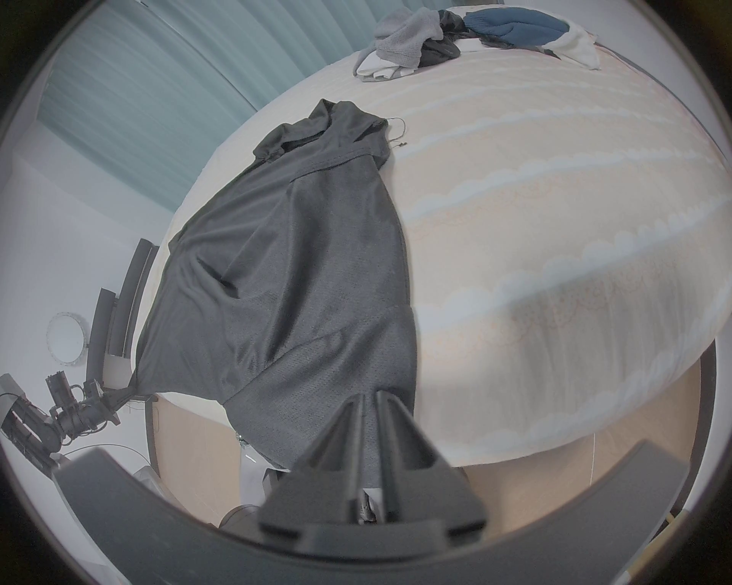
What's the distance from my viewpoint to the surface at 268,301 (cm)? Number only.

15.2

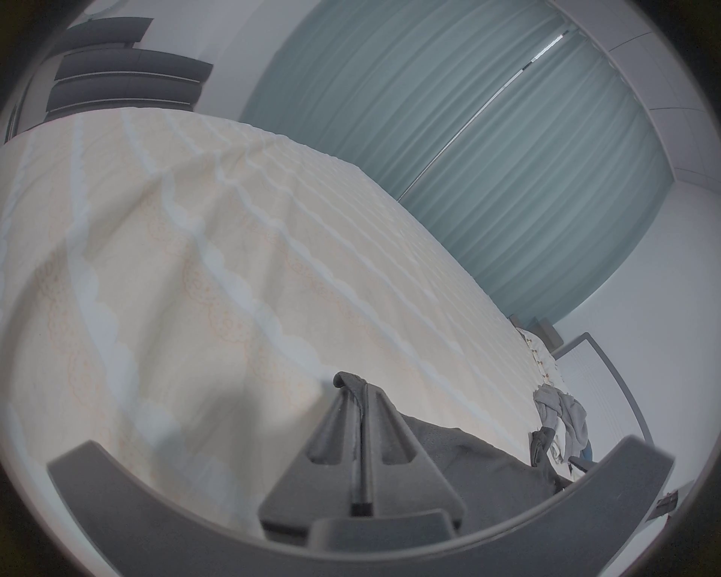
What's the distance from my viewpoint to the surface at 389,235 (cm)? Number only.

40.1

